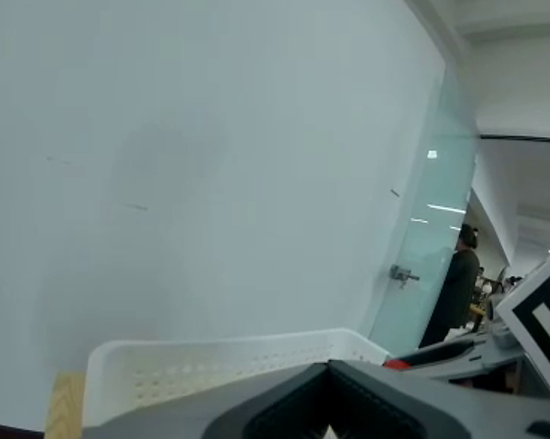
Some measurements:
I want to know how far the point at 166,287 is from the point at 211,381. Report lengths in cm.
About 51.0 cm

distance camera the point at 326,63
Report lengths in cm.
About 78.3 cm

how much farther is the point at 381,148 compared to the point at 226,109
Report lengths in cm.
About 32.0 cm

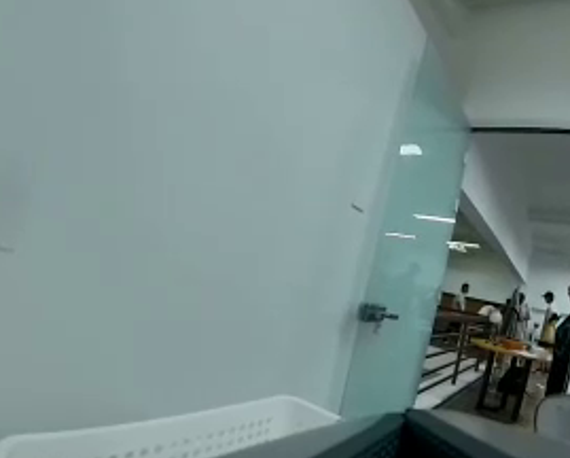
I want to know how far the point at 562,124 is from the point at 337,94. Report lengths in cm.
About 157.7 cm

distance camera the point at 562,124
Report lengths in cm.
About 147.9 cm

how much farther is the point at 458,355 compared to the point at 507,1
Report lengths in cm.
About 128.9 cm

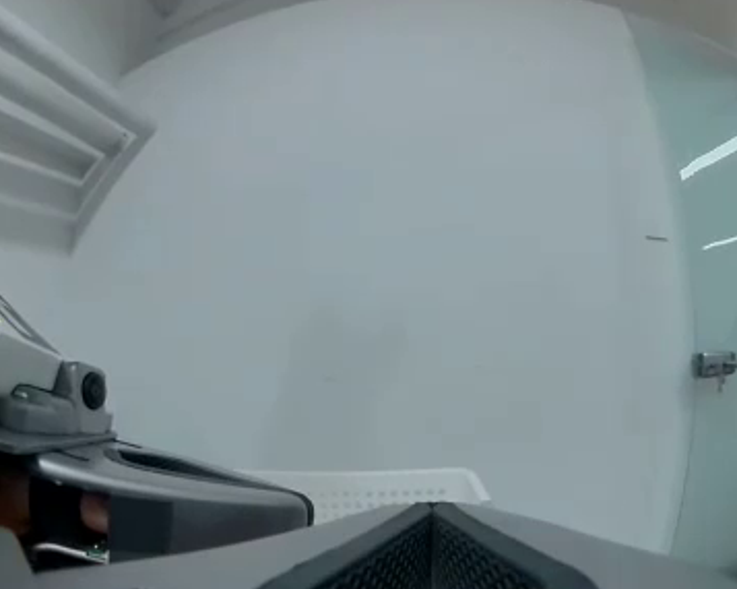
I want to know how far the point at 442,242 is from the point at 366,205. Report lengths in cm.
About 25.0 cm

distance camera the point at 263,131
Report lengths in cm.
About 104.0 cm

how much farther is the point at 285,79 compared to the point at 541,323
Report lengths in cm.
About 27.1 cm

